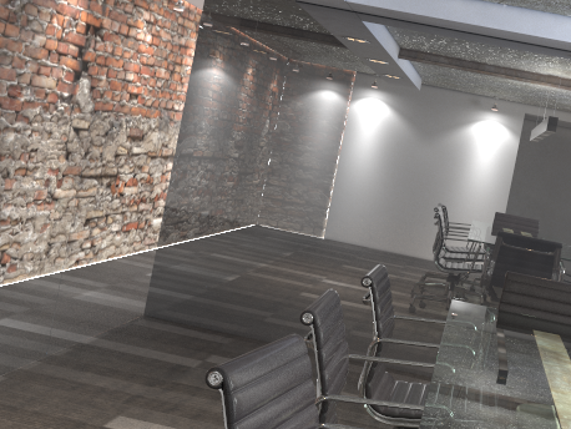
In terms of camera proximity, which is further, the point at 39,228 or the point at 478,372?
the point at 39,228

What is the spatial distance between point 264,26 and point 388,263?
158cm

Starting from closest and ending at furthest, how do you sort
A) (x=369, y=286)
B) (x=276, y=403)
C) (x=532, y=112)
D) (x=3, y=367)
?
(x=276, y=403) < (x=369, y=286) < (x=3, y=367) < (x=532, y=112)

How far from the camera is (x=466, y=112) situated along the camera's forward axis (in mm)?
6351

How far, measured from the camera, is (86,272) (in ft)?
18.3

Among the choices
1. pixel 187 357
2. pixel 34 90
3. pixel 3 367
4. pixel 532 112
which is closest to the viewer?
pixel 34 90

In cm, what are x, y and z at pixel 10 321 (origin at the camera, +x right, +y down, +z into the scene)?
(-115, 45, 479)

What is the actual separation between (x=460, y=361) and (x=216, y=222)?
12.1 ft

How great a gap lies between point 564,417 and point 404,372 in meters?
3.87

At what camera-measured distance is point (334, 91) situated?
255 inches

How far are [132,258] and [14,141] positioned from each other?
1941mm

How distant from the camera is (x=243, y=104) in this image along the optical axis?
6588 mm

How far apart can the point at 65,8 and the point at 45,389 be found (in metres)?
1.59

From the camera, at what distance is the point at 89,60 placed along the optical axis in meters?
5.02

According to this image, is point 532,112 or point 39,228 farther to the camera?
point 532,112

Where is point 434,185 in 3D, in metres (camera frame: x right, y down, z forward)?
(0.87, -0.17, 6.40)

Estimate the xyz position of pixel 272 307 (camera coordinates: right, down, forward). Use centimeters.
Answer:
(-7, 55, 661)

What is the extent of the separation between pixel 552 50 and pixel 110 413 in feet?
10.8

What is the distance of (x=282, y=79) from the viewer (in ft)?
21.5

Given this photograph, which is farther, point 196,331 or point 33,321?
point 196,331

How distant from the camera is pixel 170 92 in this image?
6.32m

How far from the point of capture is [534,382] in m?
2.98

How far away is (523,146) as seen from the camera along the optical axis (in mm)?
6301
